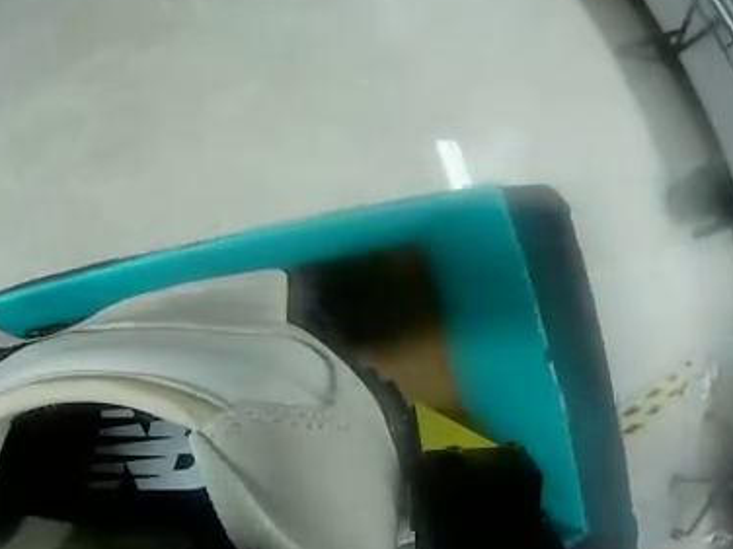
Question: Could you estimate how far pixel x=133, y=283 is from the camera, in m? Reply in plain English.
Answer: It's 0.21 meters away.

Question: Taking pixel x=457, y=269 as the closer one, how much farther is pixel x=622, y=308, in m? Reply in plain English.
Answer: Close to 1.09 meters.

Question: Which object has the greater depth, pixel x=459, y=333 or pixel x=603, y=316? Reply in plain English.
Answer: Pixel x=603, y=316 is further away.

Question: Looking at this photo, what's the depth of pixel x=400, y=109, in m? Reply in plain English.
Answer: It's about 1.33 meters away.

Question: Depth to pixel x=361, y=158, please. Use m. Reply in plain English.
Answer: It's about 1.26 meters away.

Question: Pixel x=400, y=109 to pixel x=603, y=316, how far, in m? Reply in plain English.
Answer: That's roughly 1.09 meters.

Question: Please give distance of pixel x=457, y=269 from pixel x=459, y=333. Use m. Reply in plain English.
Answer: It comes to 0.06 meters.

